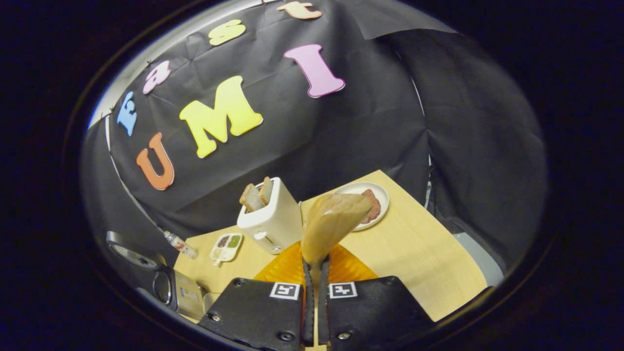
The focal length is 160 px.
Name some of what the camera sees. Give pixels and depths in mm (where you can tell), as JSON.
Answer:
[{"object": "wooden spoon", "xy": [334, 222], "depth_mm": 83}, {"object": "cooker", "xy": [165, 287]}, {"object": "divided seasoning dish", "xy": [225, 246], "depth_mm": 491}, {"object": "small bottle", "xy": [181, 245]}, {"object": "white toaster", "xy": [270, 217], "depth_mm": 338}]

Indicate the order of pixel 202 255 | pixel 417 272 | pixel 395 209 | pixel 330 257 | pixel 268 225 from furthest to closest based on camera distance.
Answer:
1. pixel 202 255
2. pixel 395 209
3. pixel 268 225
4. pixel 417 272
5. pixel 330 257

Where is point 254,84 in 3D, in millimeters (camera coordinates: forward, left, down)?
(510, 245, -447)

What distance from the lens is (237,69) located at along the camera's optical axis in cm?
46.6

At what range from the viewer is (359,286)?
0.200ft

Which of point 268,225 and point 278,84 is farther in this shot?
point 278,84

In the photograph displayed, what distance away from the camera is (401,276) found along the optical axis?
0.216 m

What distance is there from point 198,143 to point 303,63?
24.07 inches

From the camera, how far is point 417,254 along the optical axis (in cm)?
24.3

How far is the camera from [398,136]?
66.4 cm

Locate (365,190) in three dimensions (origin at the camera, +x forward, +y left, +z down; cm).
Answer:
(48.5, -17.0, 4.2)

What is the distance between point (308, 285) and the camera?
0.238 ft

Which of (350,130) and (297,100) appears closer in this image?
(297,100)

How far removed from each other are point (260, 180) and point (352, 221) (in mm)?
634

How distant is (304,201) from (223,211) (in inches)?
17.75

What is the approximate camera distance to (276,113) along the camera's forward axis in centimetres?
56.9

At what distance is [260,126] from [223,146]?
19.0 centimetres

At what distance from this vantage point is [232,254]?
0.441 m
